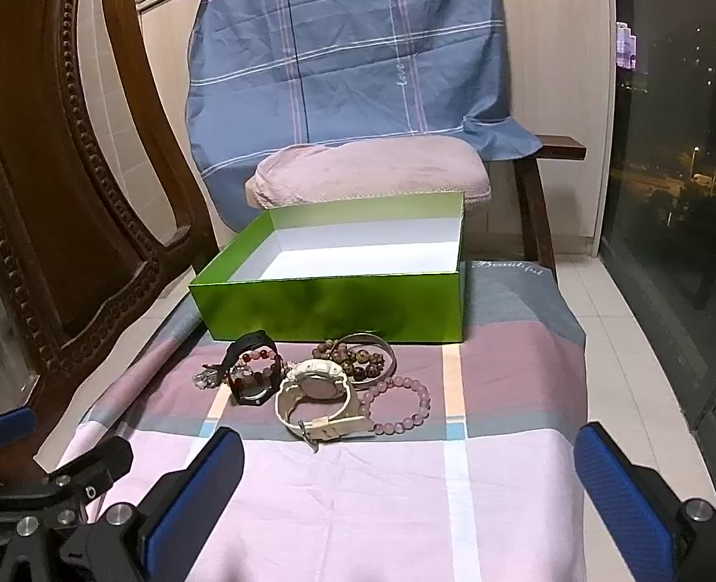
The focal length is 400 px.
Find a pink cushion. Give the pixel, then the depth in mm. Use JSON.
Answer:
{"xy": [373, 169], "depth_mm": 592}

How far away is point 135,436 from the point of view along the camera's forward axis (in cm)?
31.1

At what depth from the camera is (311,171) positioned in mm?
631

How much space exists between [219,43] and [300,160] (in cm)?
68.3

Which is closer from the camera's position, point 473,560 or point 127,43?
point 473,560

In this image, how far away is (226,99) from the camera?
3.393 feet

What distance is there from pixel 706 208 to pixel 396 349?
802mm

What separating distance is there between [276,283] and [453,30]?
0.949 metres

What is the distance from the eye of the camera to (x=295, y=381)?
0.994ft

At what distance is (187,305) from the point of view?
1.448 ft

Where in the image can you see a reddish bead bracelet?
[257, 365]

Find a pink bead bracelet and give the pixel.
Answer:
(401, 407)

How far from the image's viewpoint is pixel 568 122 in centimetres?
98.9

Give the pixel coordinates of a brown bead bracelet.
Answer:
(357, 359)

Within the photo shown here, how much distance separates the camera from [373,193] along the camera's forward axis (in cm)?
52.0

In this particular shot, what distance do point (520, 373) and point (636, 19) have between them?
1149 millimetres

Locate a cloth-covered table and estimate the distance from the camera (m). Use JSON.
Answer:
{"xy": [353, 509], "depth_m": 0.228}

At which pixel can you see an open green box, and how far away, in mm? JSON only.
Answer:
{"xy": [331, 301], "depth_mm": 350}

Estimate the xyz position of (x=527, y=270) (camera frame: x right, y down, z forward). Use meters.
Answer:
(0.195, -0.026, 0.429)

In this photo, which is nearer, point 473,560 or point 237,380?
point 473,560

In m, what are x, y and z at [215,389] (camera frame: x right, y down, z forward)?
(-0.137, 0.091, 0.351)

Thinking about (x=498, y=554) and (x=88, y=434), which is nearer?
(x=498, y=554)

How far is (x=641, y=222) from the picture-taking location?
0.927 m
